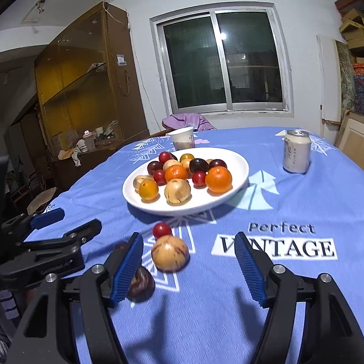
Need depth of point 269,117 from the camera.
a) 12.6 inches b) 51.4 inches c) 104.0 inches d) 25.4 inches
=> b
Please determine how far apart point 216,52 and the drink can located at 296,151 are.
a) 269.0 inches b) 576.6 inches c) 58.5 inches d) 125.5 inches
=> c
What is the depth value of the red cherry tomato located at 161,230?
a) 9.0 inches b) 4.2 inches c) 19.3 inches
=> a
please estimate depth for the paper cup located at 182,137
a) 4.4 inches b) 8.9 inches c) 37.2 inches d) 18.2 inches
=> d
Tell me the depth offset from the dark plum located at 140,284 to the white plate located at 233,165.
a) 16.6 inches b) 4.0 inches c) 8.1 inches d) 1.9 inches
=> c
How far from the camera would you say the drink can located at 296,151 is?
a) 23.3 inches b) 11.7 inches c) 46.3 inches
=> b
Point 218,152 vs the tan fruit located at 170,253, which is nearer the lens?
a) the tan fruit located at 170,253 b) point 218,152
=> a
Tell me the distance from the viewpoint to point 80,149.
a) 12.3 inches b) 54.2 inches c) 25.8 inches
=> b
